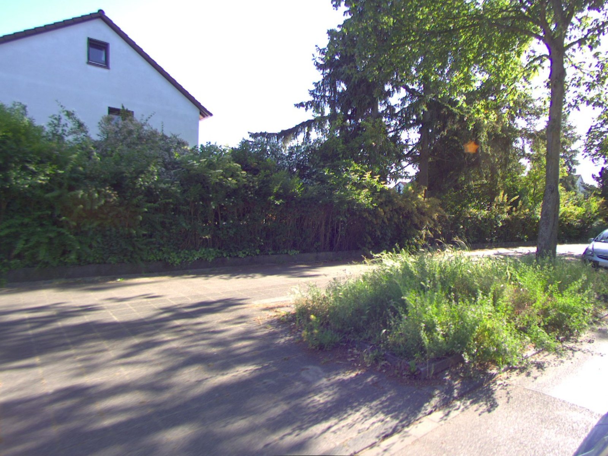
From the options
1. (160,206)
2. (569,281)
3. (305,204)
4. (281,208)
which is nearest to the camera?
(569,281)

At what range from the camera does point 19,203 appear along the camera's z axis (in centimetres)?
696

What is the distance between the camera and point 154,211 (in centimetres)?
861

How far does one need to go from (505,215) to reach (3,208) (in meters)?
19.8

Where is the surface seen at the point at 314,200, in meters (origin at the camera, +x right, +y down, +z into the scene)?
(0.31, -0.79, 11.16)

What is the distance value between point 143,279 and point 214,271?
159 cm

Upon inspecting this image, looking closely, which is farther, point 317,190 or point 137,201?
point 317,190

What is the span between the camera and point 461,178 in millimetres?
23064

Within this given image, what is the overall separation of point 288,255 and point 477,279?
615 cm

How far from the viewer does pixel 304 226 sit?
11.3 m

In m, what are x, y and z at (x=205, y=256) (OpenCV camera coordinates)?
(-2.36, 0.66, 9.13)

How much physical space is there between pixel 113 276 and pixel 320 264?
4.98m

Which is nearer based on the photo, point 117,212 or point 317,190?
point 117,212

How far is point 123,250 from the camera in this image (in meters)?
8.04

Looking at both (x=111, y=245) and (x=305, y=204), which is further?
(x=305, y=204)

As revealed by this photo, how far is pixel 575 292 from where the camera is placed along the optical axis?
20.2 ft

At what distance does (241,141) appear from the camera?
10.5 meters

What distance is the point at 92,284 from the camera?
7.10m

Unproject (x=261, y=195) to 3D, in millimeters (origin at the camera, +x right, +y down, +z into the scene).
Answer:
(-1112, -820, 9998)

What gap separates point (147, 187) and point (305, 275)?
156 inches

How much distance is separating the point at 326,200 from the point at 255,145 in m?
2.88

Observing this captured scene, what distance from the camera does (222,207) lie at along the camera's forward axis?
9728 mm

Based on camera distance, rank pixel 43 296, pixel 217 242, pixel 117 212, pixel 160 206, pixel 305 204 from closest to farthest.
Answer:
pixel 43 296, pixel 117 212, pixel 160 206, pixel 217 242, pixel 305 204
